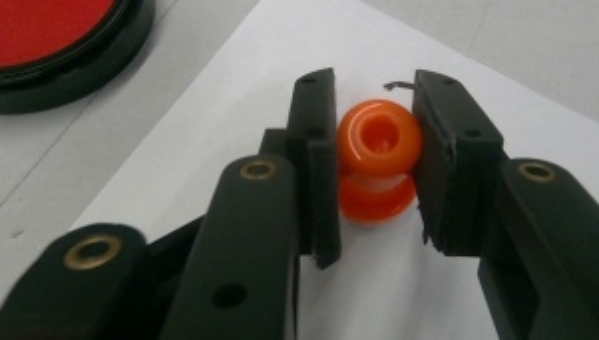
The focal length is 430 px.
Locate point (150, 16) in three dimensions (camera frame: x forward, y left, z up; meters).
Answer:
(0.134, 0.045, 0.047)

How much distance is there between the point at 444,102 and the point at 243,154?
0.06 meters

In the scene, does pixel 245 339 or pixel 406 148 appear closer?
pixel 245 339

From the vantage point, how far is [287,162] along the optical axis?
7.6 centimetres

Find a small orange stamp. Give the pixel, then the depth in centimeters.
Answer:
(379, 171), 9.5 centimeters

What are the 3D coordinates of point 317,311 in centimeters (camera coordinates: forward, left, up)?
(10.8, -0.5, -3.5)

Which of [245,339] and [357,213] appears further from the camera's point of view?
[357,213]

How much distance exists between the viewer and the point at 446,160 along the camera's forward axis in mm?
78

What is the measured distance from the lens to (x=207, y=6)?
13.9 centimetres

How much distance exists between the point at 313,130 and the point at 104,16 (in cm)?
7.7

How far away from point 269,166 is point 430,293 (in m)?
0.06

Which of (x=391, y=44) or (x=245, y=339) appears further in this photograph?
(x=391, y=44)

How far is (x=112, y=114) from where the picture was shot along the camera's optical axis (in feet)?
0.41

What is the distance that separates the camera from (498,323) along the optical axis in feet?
0.24

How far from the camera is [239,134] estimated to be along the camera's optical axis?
0.406 ft

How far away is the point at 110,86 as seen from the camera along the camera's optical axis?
128 mm

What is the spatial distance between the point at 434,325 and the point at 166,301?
7.0 centimetres

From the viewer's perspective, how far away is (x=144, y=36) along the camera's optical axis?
133mm
